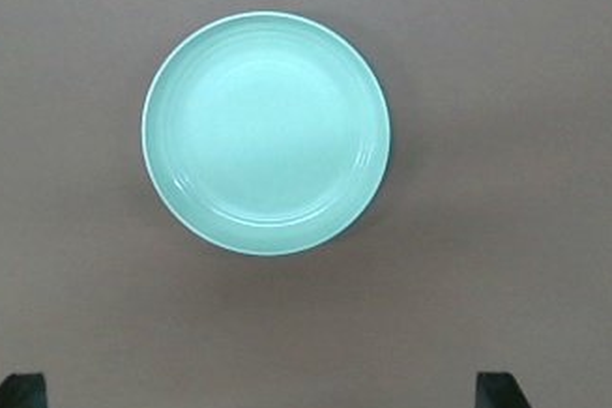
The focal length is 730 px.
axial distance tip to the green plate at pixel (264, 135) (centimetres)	43.6
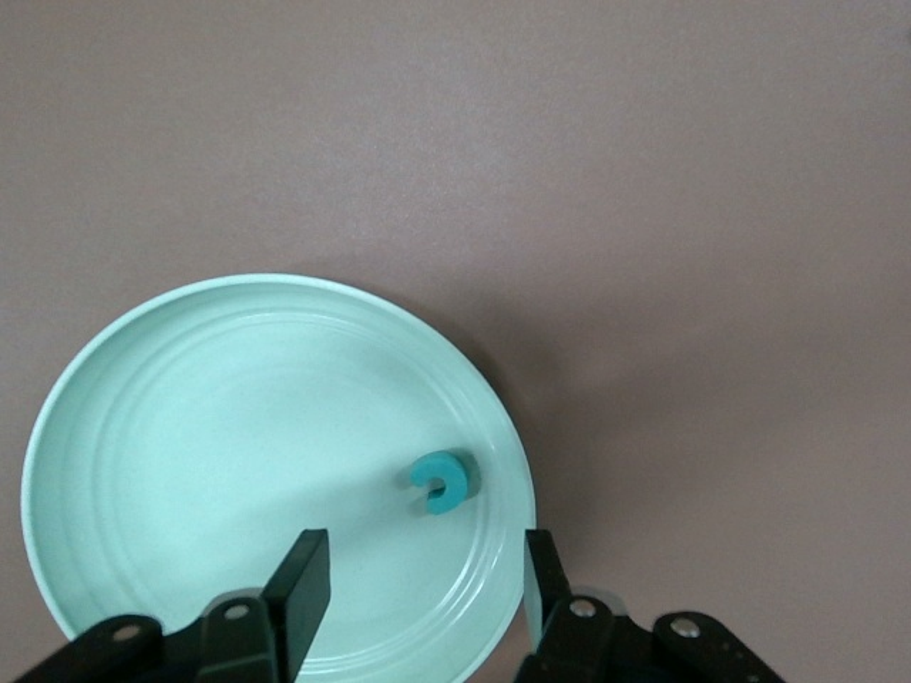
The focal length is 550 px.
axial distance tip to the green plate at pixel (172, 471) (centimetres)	6.6
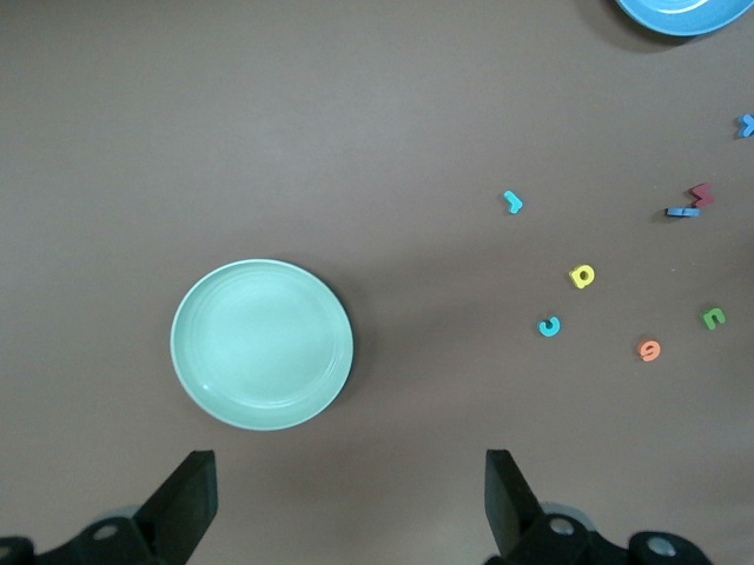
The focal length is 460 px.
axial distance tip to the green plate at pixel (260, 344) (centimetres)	35.4
